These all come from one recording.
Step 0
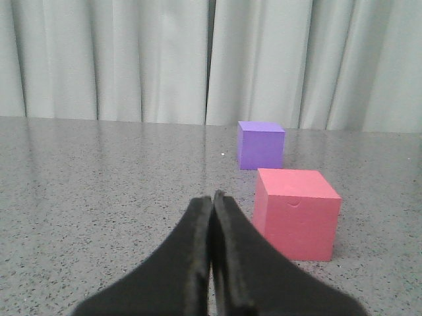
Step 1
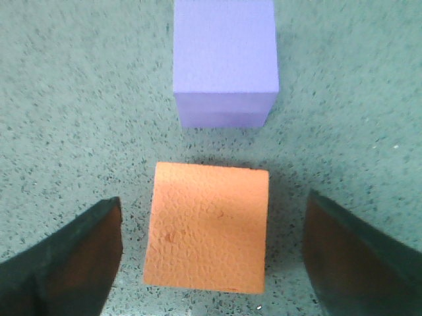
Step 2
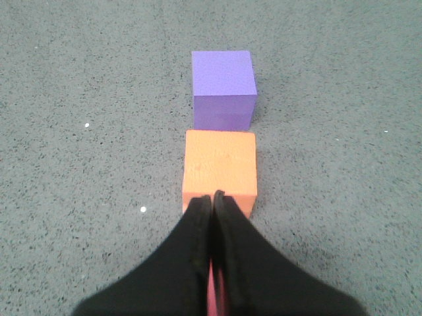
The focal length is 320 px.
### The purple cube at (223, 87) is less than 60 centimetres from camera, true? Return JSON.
{"value": true}

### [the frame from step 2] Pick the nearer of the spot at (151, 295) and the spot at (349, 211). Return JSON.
{"value": "spot at (151, 295)"}

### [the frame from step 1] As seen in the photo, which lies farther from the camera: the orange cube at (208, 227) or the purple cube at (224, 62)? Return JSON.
{"value": "purple cube"}

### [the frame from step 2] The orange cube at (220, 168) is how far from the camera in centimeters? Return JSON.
{"value_cm": 26.0}

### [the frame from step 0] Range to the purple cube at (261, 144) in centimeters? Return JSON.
{"value_cm": 46.4}

